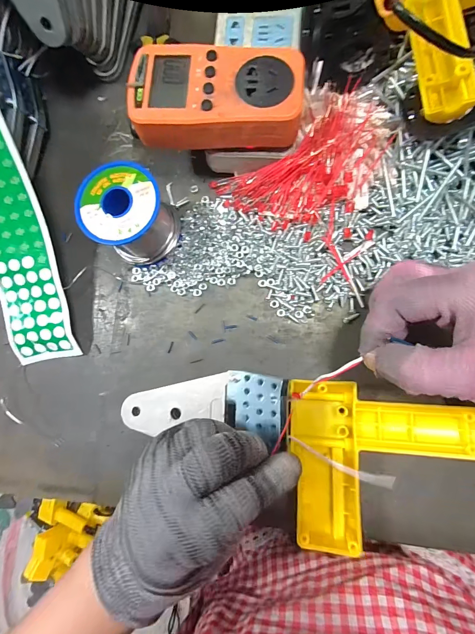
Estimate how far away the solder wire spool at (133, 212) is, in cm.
26.9
